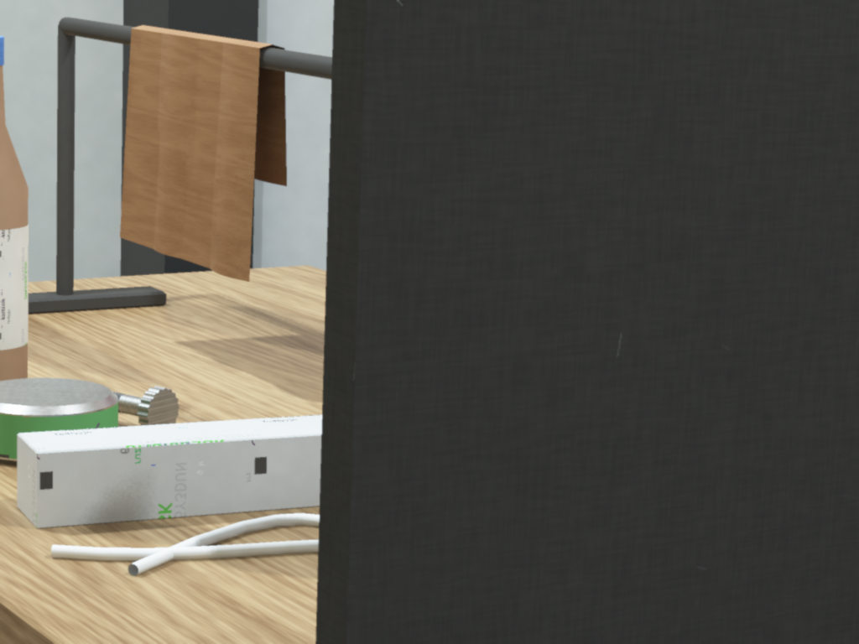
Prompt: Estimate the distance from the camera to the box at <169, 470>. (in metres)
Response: about 1.13 m

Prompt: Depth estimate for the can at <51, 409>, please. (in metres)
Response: about 1.23 m

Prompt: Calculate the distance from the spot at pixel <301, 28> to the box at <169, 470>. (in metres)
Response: about 3.47 m

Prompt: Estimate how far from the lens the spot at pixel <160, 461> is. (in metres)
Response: about 1.13 m

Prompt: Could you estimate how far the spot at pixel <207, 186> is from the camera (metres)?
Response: about 1.45 m

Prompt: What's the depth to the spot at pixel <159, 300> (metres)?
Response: about 1.74 m

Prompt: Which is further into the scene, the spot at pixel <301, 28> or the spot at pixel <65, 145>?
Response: the spot at pixel <301, 28>

